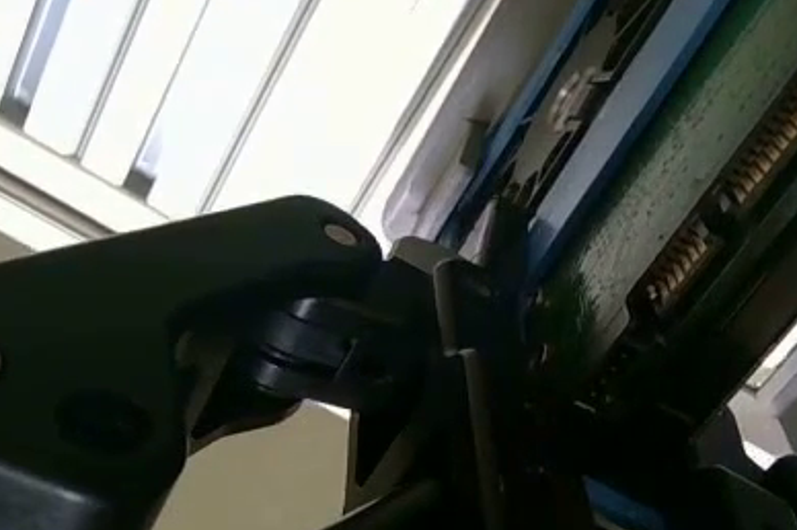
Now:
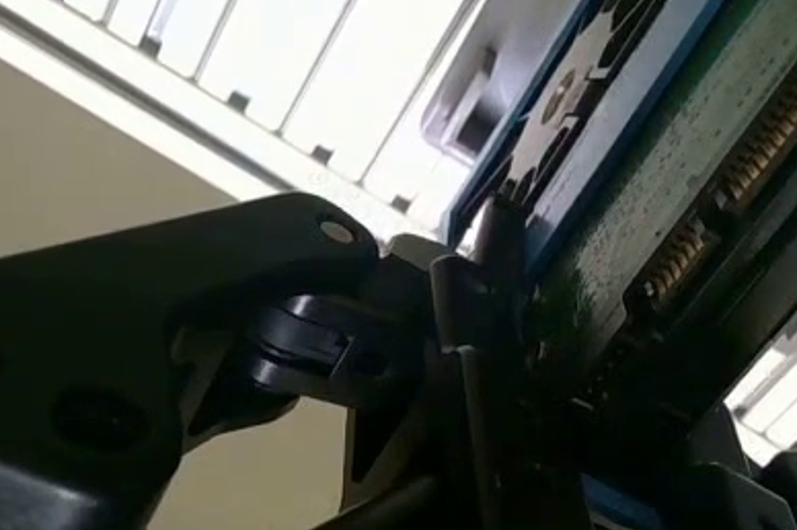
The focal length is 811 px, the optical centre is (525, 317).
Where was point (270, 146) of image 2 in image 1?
hidden
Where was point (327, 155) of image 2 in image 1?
hidden
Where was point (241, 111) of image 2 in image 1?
[142, 198]
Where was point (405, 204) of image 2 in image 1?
hidden
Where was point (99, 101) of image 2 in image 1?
out of view
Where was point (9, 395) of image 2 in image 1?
on the gripper
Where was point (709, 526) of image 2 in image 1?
on the gripper
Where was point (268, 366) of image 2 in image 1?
on the gripper
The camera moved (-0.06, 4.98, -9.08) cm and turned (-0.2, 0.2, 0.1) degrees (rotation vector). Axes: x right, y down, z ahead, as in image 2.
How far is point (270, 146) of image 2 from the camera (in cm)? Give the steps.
Same point in image 1: hidden, so can't triangulate
Depth ≈ 35.2 cm
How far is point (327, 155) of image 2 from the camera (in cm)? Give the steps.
Same point in image 1: hidden, so can't triangulate
Depth ≈ 35.5 cm
